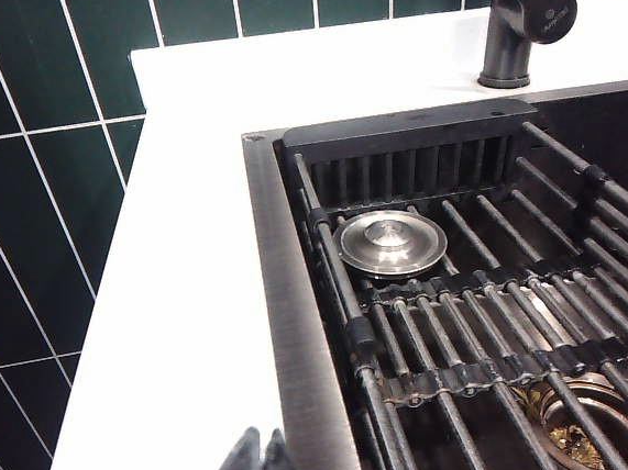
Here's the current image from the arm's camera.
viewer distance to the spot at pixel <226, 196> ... 0.342 m
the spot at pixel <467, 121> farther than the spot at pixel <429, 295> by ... 0.067 m
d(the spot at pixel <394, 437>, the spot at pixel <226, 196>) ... 0.201 m
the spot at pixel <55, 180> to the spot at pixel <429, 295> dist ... 0.426 m
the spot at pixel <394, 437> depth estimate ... 0.201 m
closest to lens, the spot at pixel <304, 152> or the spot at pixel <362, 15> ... The spot at pixel <304, 152>
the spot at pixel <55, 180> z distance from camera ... 0.546 m
